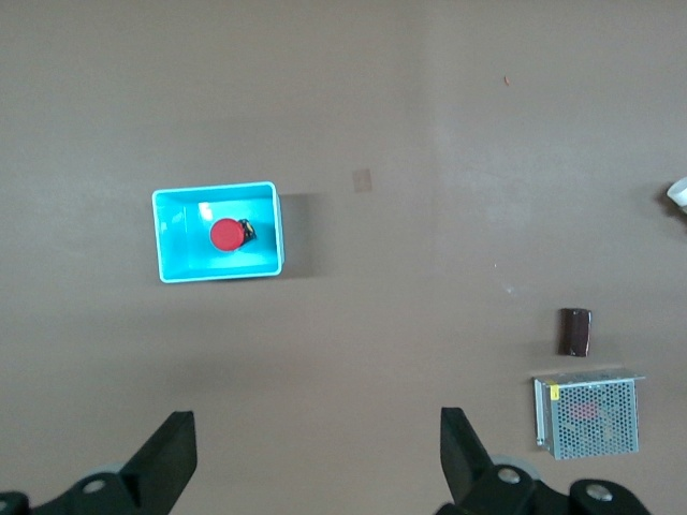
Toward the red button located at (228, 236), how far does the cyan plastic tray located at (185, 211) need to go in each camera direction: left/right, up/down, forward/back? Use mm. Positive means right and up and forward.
[77, -37, -71]
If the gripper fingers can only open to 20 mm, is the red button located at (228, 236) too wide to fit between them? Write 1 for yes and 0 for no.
1
